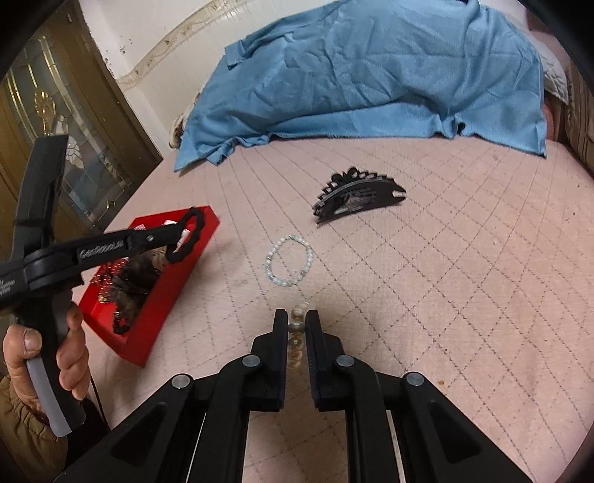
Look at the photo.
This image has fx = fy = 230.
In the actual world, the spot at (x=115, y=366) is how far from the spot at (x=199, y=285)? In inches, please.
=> 7.0 inches
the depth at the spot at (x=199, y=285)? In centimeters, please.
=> 26.3 centimeters
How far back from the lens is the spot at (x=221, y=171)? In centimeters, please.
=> 47.2 centimeters
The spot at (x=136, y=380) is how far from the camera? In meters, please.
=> 0.191 meters
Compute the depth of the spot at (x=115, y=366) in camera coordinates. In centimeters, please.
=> 21.1 centimeters
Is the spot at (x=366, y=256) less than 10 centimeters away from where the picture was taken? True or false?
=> false
